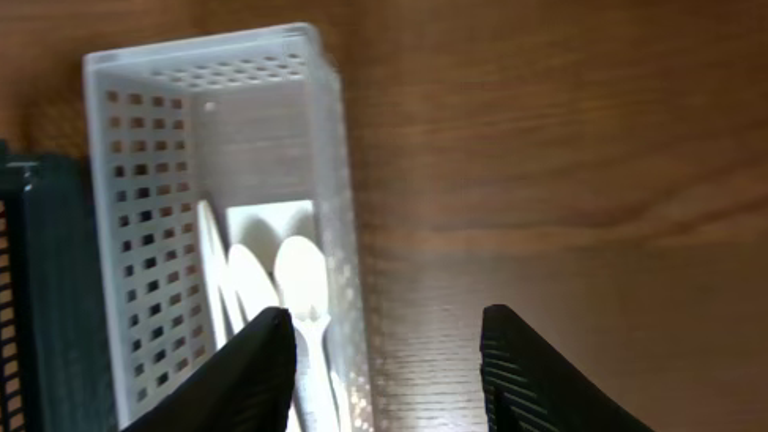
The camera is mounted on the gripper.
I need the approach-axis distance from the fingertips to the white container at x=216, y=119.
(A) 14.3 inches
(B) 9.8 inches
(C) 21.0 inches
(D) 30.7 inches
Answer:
B
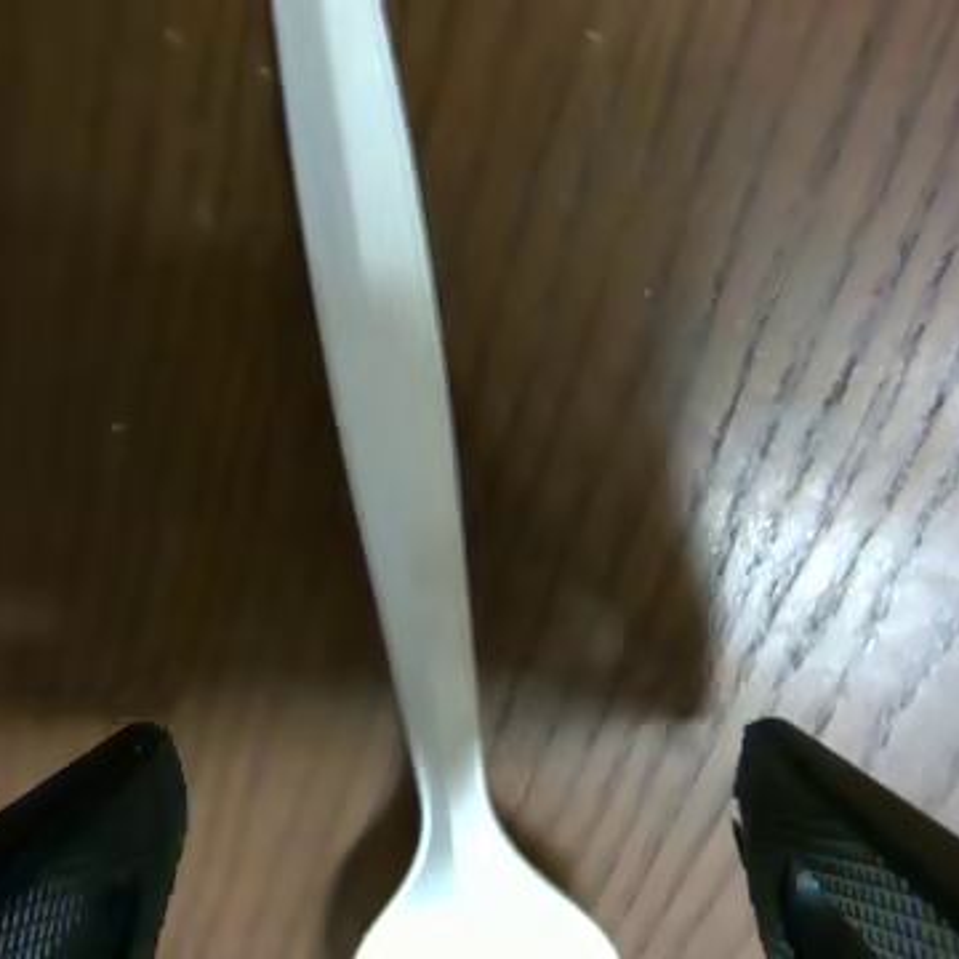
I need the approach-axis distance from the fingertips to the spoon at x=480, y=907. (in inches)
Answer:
0.4 inches
